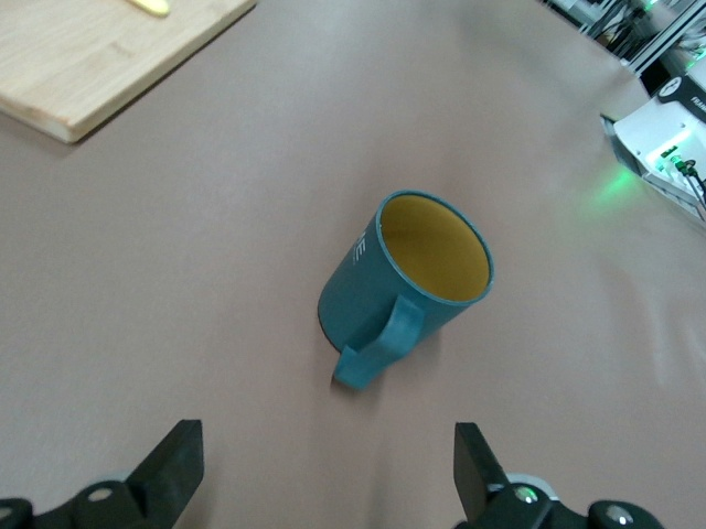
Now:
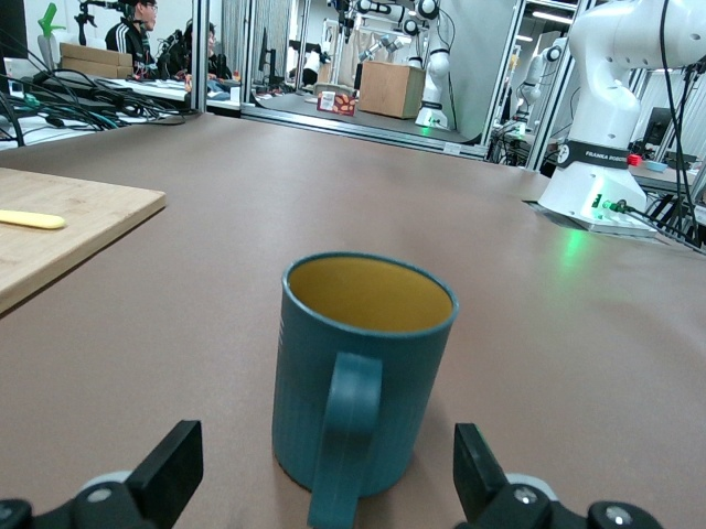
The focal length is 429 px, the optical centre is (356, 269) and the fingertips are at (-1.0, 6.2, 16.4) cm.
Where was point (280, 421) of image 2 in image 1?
[330, 297]
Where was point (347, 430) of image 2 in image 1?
[389, 349]
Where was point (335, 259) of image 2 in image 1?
[418, 197]
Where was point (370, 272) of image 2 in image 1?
[439, 215]
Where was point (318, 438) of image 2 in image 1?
[358, 328]
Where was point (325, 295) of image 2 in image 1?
[400, 227]
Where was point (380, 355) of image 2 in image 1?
[426, 308]
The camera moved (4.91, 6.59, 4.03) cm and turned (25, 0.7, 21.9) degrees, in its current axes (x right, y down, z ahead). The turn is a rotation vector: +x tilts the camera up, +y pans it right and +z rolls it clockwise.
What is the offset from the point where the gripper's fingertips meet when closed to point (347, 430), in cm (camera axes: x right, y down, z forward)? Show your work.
Match in image 1: (389, 349)
Lens distortion: small
Corrected for the turn = (389, 349) rotated by (-25, -0.7, -21.9) degrees = (463, 547)
Disparity in y = 547 - 430 = 117 px
Pixels from centre = 547 - 269 = 278 px
Depth = (focal length × move down - pixels from centre × move ahead) / disparity = (429 × 6.59 - 278 × 4.03) / 117 = (2827.11 - 1120.34) / 117 = 1706.77 / 117 = 14.6 cm
Right of the camera = (x - centre x) × depth / focal length = (347 - 356) × 14.6 / 429 = -0.3 cm
Down from the camera = (y - centre y) × depth / focal length = (430 - 269) × 14.6 / 429 = 5.5 cm
From the fingertips = (right, down, depth) - fingertips = (-0.3, 5.5, 14.6) - (-1.0, 6.2, 16.4) = (0.7, -0.7, -1.8) cm
Between the fingers? yes
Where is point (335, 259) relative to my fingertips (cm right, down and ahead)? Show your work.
Match in image 1: (418, 197)
Lens distortion: small
Corrected for the turn = (418, 197) rotated by (-25, -0.7, -21.9) degrees = (418, 365)
Disparity in y = 365 - 259 = 106 px
Pixels from centre = 365 - 269 = 96 px
Depth = (focal length × move down - pixels from centre × move ahead) / disparity = (429 × 6.59 - 96 × 4.03) / 106 = (2827.11 - 386.88) / 106 = 2440.23 / 106 = 23.0 cm
Right of the camera = (x - centre x) × depth / focal length = (335 - 356) × 23.0 / 429 = -1.1 cm
Down from the camera = (y - centre y) × depth / focal length = (259 - 269) × 23.0 / 429 = -0.5 cm
From the fingertips = (right, down, depth) - fingertips = (-1.1, -0.5, 23.0) - (-1.0, 6.2, 16.4) = (-0.1, -6.7, 6.6) cm
Between the fingers? no
